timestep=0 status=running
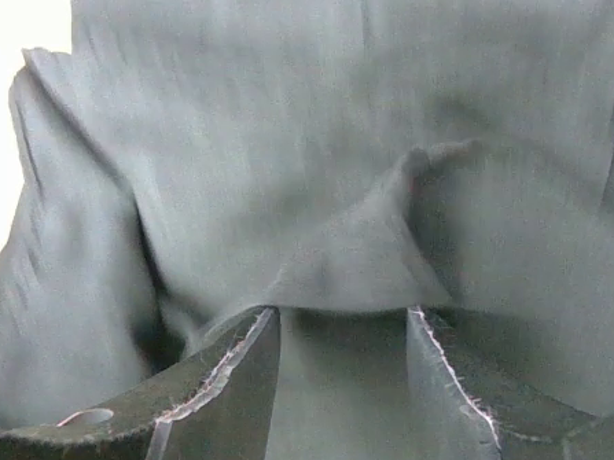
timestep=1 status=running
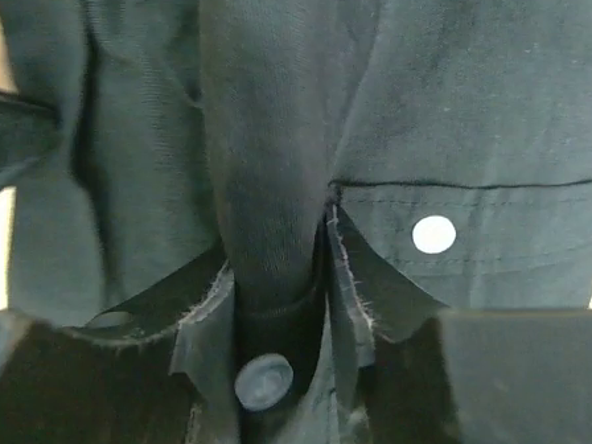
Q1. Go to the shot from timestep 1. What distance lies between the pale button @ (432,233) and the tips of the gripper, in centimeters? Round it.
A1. approx 6 cm

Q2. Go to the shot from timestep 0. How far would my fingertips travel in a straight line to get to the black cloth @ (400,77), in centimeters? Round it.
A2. approx 7 cm

